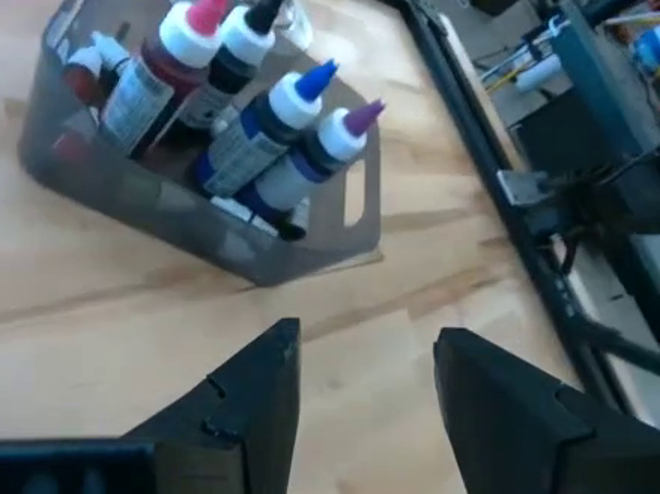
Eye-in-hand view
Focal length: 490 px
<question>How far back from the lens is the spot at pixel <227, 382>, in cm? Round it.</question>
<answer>approximately 7 cm</answer>
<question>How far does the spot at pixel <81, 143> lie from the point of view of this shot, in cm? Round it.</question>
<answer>approximately 22 cm</answer>
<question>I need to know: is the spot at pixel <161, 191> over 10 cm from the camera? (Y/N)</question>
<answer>Y</answer>
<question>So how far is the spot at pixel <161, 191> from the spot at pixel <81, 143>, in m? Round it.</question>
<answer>approximately 0.04 m</answer>
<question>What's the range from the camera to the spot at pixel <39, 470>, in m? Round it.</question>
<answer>approximately 0.03 m</answer>
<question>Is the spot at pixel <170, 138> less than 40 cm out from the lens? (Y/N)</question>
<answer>Y</answer>
